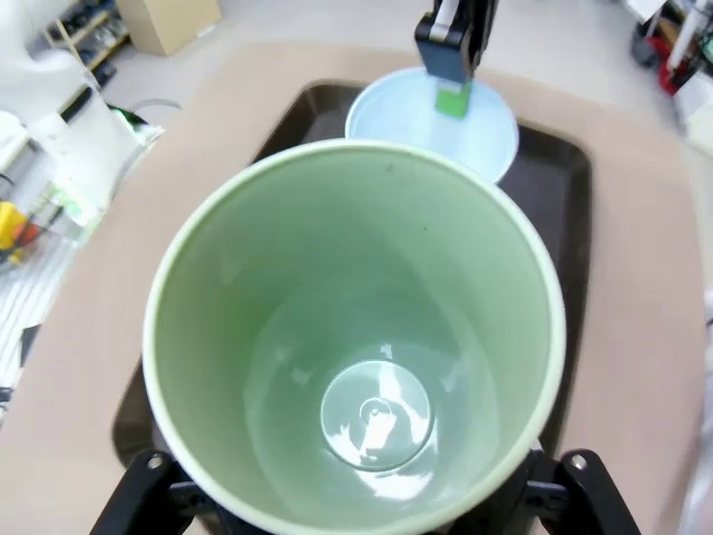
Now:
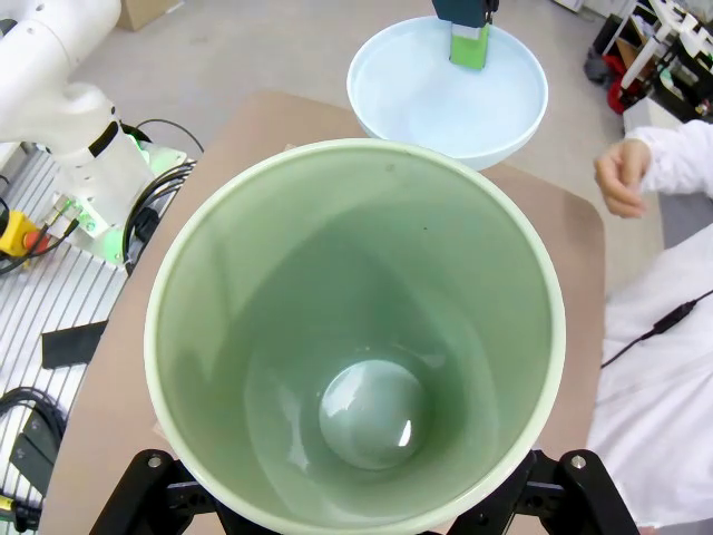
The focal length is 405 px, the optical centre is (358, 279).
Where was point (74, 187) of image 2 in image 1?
[54, 167]
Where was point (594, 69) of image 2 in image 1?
[641, 53]
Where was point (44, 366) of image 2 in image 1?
[20, 364]
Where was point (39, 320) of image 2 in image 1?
[24, 315]
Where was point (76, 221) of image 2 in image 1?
[60, 207]
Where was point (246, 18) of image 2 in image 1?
[279, 33]
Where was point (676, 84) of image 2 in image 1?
out of view
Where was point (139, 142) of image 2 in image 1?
[134, 124]
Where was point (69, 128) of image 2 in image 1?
[36, 91]
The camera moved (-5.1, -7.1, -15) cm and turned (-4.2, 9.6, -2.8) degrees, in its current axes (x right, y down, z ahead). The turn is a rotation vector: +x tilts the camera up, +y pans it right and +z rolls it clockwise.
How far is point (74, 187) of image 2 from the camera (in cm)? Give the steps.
Match in image 1: (54, 167)
Lens distortion: too large to triangulate
Estimated depth ≈ 50.0 cm
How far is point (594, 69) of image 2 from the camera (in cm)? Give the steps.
Match in image 1: (641, 53)
Lens distortion: too large to triangulate
Estimated depth ≈ 205.0 cm
